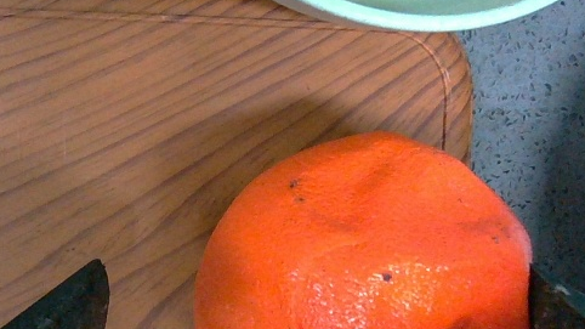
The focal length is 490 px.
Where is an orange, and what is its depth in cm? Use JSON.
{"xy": [359, 306], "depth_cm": 8.5}
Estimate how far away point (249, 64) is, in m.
0.13
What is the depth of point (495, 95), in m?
0.16
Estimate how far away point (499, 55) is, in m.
0.16
